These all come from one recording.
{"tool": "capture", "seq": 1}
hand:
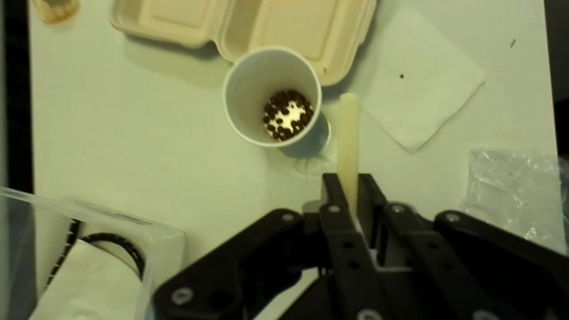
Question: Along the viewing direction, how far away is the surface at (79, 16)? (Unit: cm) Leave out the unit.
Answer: 44.8

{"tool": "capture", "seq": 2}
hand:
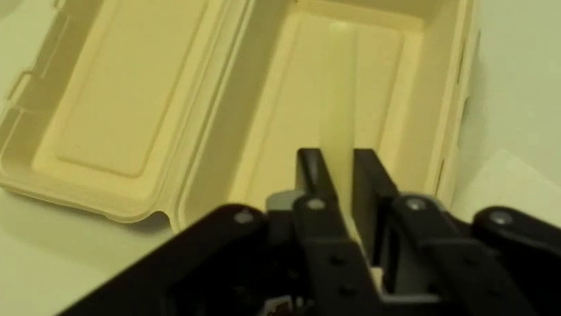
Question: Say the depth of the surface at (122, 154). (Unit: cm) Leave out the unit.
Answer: 37.1

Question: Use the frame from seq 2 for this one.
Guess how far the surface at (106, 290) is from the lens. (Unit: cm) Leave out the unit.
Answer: 9.5

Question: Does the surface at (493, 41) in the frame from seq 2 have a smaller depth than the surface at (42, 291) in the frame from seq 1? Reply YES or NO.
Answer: YES.

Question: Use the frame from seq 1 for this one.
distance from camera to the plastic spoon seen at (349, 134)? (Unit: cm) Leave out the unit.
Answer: 16.6

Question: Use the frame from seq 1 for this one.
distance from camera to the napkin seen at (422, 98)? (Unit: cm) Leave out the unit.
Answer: 37.4

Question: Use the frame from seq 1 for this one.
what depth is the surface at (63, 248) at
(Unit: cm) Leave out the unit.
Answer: 44.8

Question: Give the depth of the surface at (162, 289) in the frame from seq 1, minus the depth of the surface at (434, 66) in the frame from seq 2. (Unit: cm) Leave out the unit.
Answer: -26.9

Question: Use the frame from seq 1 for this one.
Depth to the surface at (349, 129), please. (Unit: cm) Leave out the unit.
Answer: 16.6

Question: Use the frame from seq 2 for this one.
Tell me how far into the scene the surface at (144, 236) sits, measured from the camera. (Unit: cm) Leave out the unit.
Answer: 35.7

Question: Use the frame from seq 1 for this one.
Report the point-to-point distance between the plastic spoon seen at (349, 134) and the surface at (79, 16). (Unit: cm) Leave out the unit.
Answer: 46.2

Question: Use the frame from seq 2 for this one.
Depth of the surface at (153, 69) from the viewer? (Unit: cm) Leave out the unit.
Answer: 39.2

